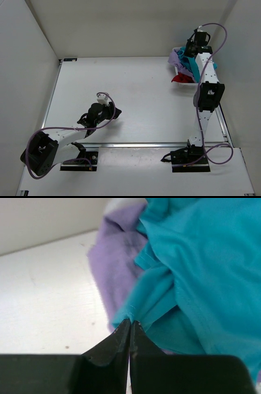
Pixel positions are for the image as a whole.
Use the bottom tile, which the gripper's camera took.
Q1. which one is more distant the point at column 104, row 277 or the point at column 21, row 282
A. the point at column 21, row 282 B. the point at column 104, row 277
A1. A

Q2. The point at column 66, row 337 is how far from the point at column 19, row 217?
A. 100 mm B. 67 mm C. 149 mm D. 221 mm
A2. D

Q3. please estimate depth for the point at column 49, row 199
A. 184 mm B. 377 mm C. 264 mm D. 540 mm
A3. C

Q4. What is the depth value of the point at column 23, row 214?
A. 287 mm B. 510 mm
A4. A

